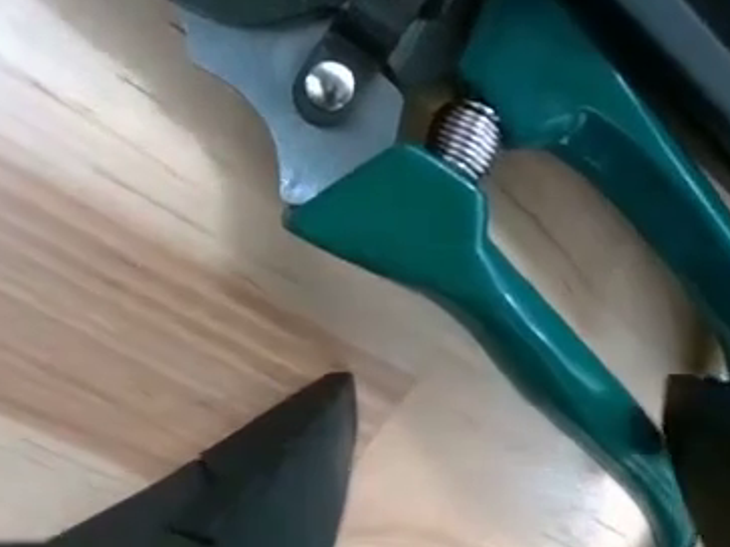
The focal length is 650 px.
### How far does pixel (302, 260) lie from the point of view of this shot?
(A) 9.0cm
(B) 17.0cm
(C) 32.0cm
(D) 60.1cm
A

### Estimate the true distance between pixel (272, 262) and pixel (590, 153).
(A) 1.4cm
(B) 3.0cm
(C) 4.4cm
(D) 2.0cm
C

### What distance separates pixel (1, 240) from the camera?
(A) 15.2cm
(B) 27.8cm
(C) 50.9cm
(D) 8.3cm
D

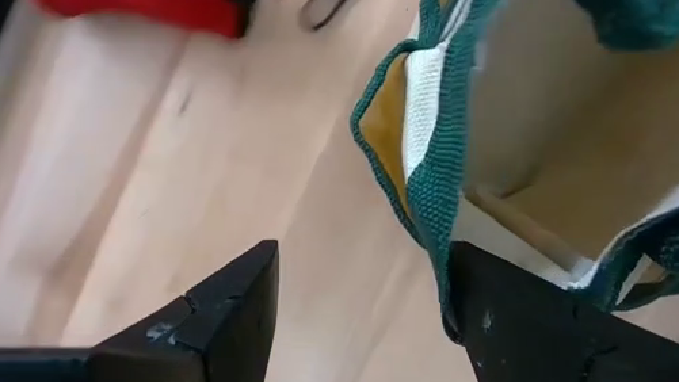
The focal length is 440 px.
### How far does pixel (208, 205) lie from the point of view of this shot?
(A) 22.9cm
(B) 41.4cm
A

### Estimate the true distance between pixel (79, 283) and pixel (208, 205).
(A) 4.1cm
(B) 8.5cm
B

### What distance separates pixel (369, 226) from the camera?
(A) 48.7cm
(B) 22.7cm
B

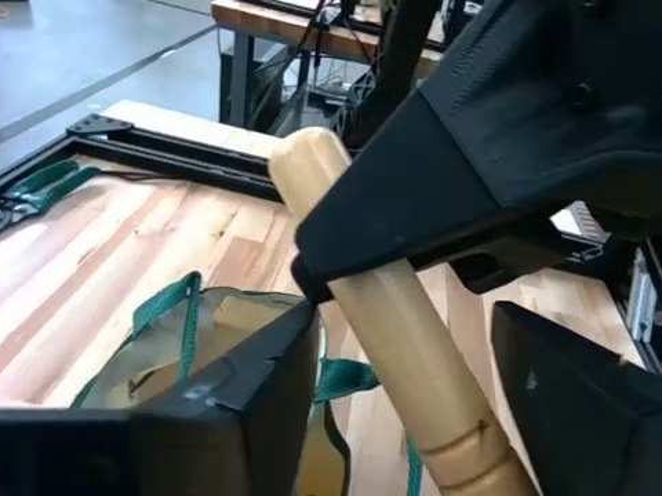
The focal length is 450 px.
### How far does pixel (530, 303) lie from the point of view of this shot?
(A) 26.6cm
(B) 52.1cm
B

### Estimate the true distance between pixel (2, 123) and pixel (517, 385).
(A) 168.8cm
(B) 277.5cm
B

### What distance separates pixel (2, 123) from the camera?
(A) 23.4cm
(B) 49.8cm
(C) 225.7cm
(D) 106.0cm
C

